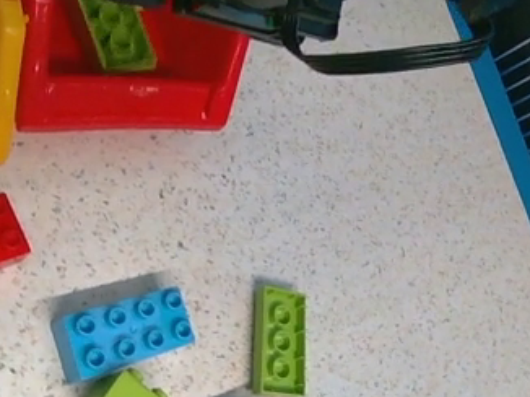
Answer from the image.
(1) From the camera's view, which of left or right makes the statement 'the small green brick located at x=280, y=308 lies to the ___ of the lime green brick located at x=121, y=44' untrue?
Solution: left
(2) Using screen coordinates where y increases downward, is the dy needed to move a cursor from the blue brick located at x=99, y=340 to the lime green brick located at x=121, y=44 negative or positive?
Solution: negative
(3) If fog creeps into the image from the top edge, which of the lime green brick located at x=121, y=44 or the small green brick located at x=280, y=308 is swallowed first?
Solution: the lime green brick
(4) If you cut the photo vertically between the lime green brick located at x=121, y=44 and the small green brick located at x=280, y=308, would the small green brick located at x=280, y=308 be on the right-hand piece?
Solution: yes
